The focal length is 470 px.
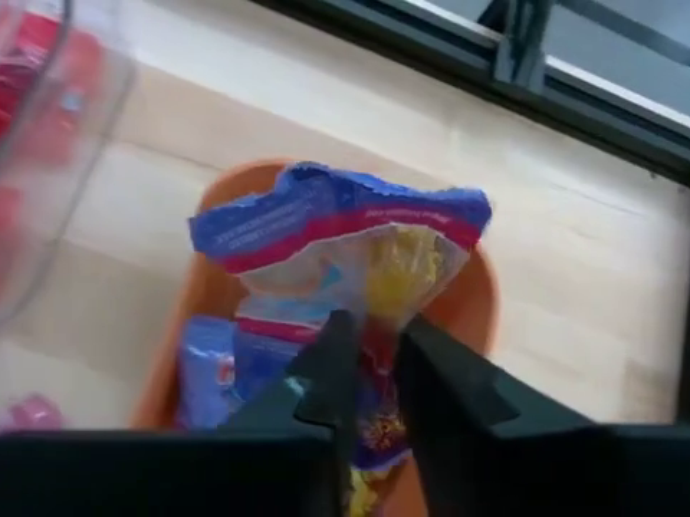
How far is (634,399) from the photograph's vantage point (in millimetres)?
228

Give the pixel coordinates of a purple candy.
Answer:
(342, 246)

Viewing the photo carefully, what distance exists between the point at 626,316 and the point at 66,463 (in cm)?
25.9

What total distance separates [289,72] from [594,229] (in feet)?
0.570

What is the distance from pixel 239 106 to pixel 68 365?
0.132 metres

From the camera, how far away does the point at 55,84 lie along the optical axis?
0.191 metres

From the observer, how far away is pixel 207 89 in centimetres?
21.5

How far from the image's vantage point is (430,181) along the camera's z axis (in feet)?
0.751

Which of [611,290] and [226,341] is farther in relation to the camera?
[611,290]

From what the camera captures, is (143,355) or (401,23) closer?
(143,355)

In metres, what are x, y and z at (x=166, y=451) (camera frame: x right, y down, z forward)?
(-0.013, 0.014, 0.034)

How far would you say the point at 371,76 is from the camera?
23.4cm

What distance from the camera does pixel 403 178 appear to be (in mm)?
226

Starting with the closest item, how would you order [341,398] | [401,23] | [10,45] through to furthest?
1. [341,398]
2. [10,45]
3. [401,23]

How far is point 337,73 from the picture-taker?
231 millimetres

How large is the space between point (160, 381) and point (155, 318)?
0.136 ft

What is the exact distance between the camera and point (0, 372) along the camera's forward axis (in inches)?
6.91

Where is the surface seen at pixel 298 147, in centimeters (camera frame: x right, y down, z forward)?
(-2.2, -5.2, 21.9)
